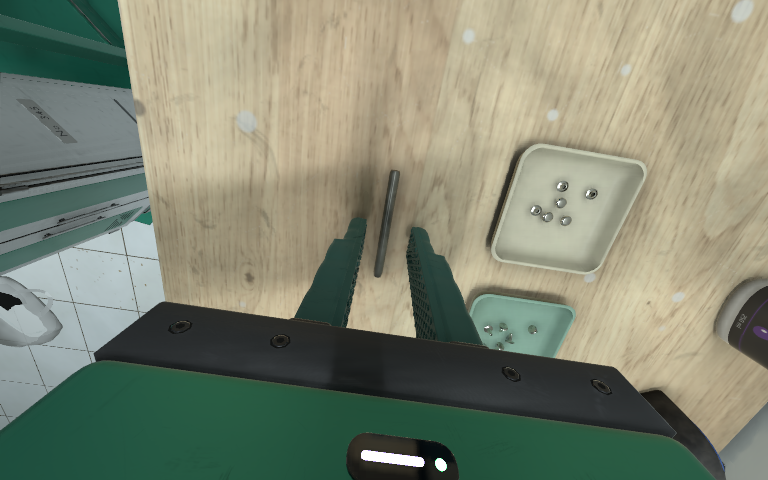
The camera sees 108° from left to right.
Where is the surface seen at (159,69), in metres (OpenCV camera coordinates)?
(-0.152, -0.115, 0.191)

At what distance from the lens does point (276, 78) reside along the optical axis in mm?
191

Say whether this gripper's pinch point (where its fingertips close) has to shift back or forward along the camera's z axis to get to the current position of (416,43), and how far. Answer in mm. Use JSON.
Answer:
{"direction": "back", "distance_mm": 26}

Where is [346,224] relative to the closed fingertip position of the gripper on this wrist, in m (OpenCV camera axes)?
(-0.033, -0.011, 0.021)

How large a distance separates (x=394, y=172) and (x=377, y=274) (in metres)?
0.086

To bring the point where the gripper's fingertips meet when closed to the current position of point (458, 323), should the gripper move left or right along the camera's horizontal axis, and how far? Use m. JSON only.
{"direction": "right", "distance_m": 0.026}

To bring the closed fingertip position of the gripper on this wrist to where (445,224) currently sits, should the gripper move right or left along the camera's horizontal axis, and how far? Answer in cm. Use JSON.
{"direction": "right", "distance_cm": 4.8}

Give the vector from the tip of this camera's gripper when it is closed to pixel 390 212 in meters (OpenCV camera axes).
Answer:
(0.003, -0.019, 0.009)

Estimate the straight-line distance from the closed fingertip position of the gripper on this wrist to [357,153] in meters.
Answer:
0.066

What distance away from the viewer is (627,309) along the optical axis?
0.255 metres

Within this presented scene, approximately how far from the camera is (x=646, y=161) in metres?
0.207

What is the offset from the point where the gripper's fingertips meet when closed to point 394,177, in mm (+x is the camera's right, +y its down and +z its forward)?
(5, -44, -1)

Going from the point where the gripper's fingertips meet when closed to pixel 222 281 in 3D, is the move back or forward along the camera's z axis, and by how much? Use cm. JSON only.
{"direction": "forward", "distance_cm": 4.4}

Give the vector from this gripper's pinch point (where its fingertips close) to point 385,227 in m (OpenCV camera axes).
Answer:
(-0.001, -0.008, 0.013)

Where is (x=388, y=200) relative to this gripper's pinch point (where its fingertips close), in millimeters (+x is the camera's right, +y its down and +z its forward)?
(1, -28, 5)

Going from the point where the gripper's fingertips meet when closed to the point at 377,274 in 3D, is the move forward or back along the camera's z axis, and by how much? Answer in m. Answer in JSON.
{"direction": "forward", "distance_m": 0.029}

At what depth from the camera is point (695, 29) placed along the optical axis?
0.580 feet

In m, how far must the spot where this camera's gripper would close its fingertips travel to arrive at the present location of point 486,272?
0.098
